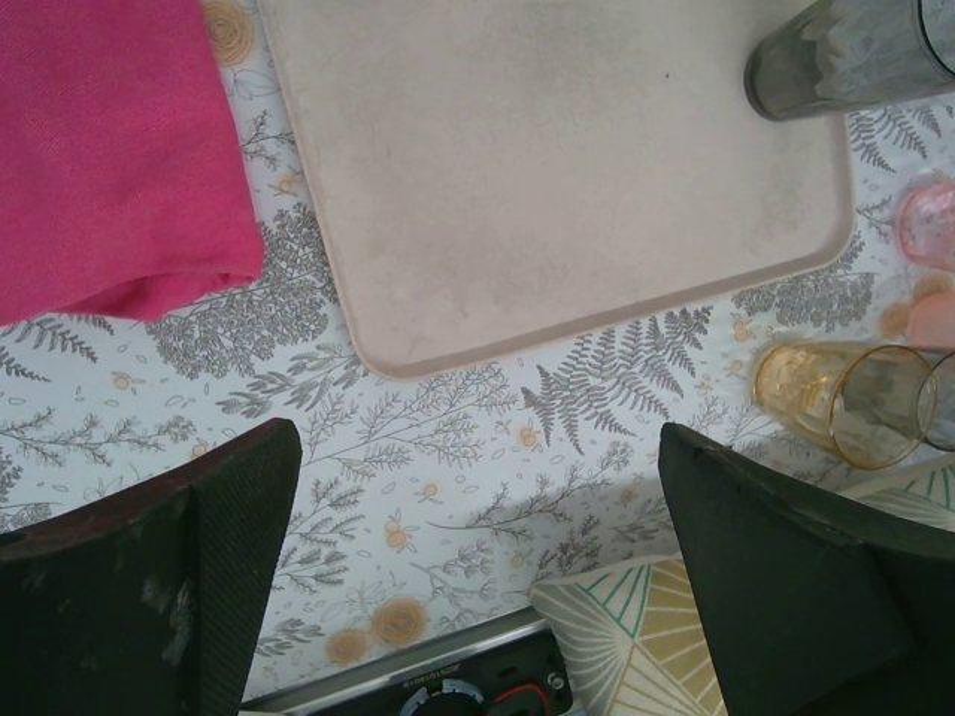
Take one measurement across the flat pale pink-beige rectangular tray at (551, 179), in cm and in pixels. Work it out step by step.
Actual size ≈ 30.7 cm
Edge pixels: (312, 197), (742, 80)
Size in pixels = √((742 − 312)² + (197 − 80)²) = 446 px
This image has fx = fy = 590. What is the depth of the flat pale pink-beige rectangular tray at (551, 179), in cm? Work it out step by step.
Depth = focal length × actual size / size in pixels = 590 × 30.7 / 446 = 40.6 cm
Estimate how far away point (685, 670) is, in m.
0.347
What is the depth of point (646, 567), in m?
0.376
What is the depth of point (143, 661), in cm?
8.1
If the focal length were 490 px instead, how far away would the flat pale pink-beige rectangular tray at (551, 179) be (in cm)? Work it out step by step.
Depth = focal length × actual size / size in pixels = 490 × 30.7 / 446 = 33.7 cm
